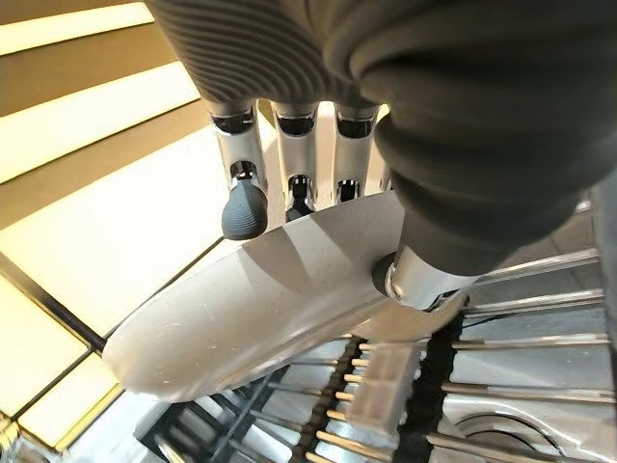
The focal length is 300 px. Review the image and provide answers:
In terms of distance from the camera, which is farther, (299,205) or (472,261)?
(299,205)

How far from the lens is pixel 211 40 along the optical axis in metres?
0.074

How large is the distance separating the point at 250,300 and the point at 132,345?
0.175 feet

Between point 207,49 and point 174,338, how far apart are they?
10.0 centimetres

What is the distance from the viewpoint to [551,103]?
0.145ft

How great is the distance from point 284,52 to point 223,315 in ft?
0.295

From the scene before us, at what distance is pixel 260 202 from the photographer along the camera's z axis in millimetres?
137

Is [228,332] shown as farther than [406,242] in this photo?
Yes

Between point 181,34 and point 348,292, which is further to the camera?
point 348,292

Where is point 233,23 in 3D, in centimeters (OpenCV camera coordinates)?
(-1.8, -5.0, 6.7)

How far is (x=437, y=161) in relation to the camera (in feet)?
0.187

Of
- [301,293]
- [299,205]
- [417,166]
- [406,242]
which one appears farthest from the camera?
[299,205]

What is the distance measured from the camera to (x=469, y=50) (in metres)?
0.044

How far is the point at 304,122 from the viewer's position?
0.142 meters

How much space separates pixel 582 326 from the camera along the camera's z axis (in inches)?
7.29

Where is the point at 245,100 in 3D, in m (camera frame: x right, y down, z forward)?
(-0.024, -0.052, 0.107)

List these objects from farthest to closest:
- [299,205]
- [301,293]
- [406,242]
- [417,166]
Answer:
[299,205] > [301,293] > [406,242] > [417,166]

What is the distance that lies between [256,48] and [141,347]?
4.53 inches

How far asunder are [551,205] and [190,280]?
113mm

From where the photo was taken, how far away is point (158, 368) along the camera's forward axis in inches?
4.91

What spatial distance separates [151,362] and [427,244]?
0.380ft

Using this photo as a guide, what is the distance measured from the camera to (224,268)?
116mm

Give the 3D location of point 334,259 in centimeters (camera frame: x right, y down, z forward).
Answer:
(0.7, 0.4, 11.6)
